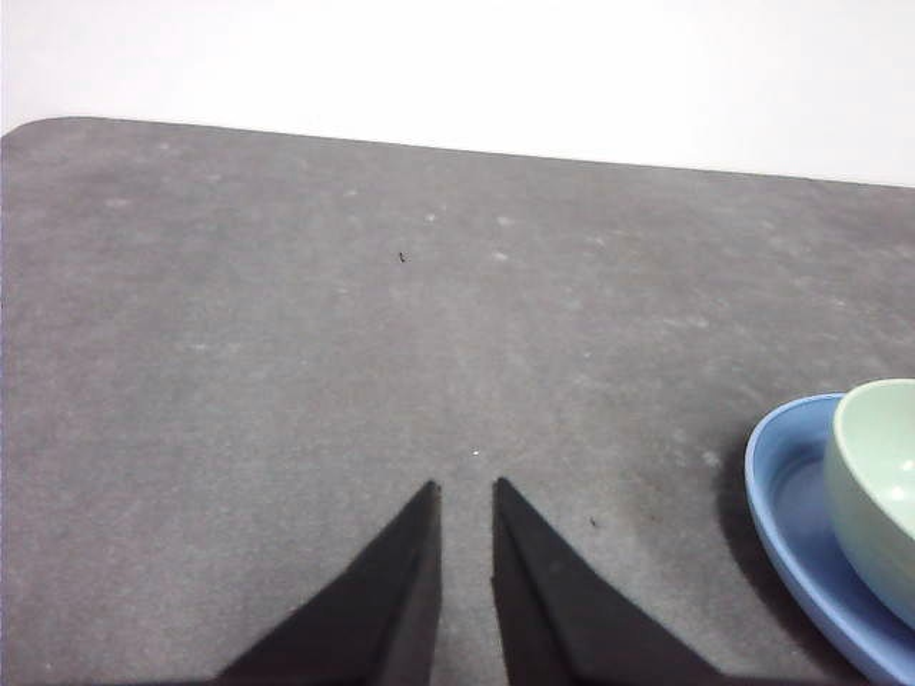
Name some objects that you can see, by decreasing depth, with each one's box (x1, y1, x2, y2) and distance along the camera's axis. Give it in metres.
blue plate: [745, 394, 915, 686], 0.309 m
light green bowl: [825, 379, 915, 629], 0.291 m

